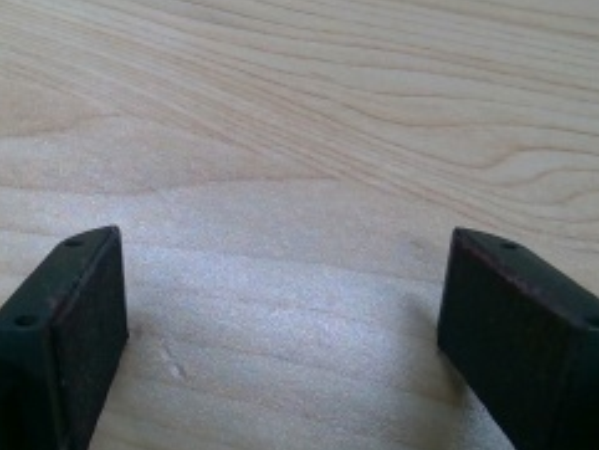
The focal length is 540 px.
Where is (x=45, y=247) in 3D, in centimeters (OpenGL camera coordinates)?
(-5.5, -0.5, -11.2)

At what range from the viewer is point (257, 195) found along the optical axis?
0.12m

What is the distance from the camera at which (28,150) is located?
12.5 centimetres

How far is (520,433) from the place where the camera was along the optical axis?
7.6 centimetres

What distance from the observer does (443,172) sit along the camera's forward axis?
13.4cm

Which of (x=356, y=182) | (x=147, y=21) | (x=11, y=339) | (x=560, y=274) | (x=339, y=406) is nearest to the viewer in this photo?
(x=11, y=339)

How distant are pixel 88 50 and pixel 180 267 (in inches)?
2.83

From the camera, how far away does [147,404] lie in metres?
0.10

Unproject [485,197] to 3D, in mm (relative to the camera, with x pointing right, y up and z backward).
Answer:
(43, 6, -131)

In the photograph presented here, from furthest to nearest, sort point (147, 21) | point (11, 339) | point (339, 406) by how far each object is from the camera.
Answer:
point (147, 21) → point (339, 406) → point (11, 339)

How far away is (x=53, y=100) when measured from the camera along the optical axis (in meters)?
0.13

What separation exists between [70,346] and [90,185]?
6.4cm

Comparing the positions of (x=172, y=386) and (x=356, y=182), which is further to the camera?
(x=356, y=182)

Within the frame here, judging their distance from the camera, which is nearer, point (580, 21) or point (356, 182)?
point (356, 182)

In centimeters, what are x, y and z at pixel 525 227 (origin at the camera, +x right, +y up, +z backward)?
(5.0, -0.1, -12.8)

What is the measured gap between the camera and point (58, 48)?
0.14 m

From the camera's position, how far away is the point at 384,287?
0.12m

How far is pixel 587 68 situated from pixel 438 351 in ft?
0.32

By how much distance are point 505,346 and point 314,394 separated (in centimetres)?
3.8

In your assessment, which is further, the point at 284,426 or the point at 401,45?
the point at 401,45

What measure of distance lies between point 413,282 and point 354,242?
0.050ft

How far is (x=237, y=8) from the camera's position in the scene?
0.517 feet
